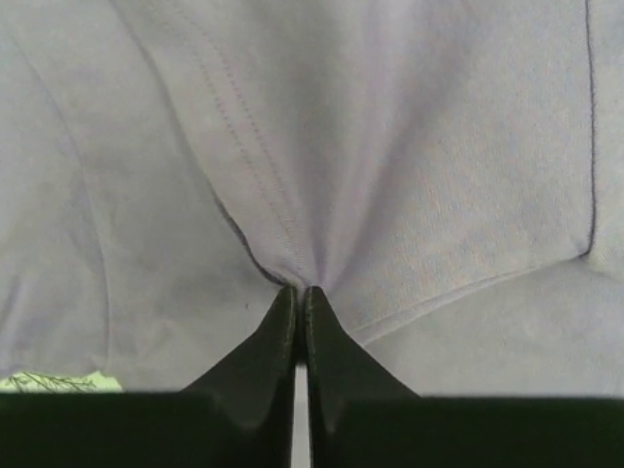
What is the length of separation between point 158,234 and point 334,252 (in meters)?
0.064

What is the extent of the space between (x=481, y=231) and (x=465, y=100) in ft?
0.131

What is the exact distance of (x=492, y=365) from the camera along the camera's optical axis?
181 millimetres

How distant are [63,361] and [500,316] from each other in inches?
6.39

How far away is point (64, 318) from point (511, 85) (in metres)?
0.176

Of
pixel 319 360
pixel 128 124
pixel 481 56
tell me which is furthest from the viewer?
pixel 128 124

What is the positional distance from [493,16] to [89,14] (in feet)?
0.419

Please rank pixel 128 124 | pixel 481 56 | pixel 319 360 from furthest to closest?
pixel 128 124, pixel 481 56, pixel 319 360

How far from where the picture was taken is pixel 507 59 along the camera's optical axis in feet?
0.526

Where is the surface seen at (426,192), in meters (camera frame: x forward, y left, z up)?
(0.168, -0.035, 0.013)

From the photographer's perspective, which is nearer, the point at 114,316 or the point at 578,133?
the point at 578,133

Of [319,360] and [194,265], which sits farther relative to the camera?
[194,265]

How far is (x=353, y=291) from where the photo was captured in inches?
6.87

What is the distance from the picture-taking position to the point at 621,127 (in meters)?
0.161

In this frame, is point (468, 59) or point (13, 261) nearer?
point (468, 59)

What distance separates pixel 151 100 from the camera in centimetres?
18.1

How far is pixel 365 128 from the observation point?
16.8 cm

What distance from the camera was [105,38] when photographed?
0.178m

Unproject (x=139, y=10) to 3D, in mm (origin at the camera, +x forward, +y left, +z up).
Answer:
(172, 55, 71)

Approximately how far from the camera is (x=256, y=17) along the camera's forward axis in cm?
16.8

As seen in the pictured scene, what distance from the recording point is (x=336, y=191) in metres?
0.173

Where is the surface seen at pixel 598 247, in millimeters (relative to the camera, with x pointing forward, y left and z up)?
(166, -87, -4)

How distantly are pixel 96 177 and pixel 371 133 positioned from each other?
0.316ft
